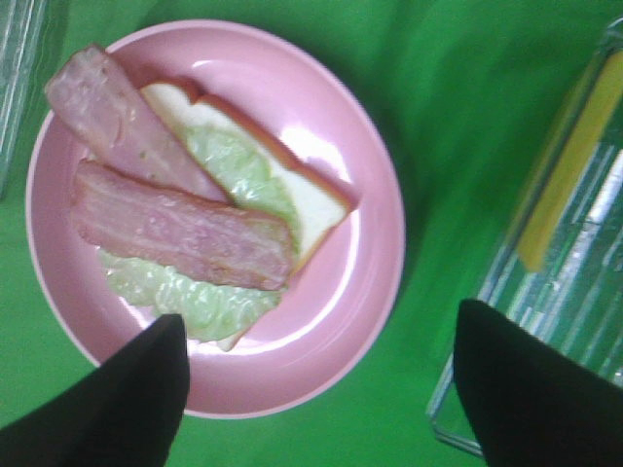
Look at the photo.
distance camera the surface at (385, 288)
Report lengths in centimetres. Approximately 24.5 cm.
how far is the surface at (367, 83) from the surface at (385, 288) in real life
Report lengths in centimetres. Approximately 10.6 cm.
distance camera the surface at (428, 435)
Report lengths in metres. It's roughly 0.282 m from the lens.
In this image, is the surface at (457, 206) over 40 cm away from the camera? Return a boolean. false
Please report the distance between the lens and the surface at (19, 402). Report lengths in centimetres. I'd estimate 33.5 cm.
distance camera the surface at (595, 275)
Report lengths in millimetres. 249 mm from the camera.
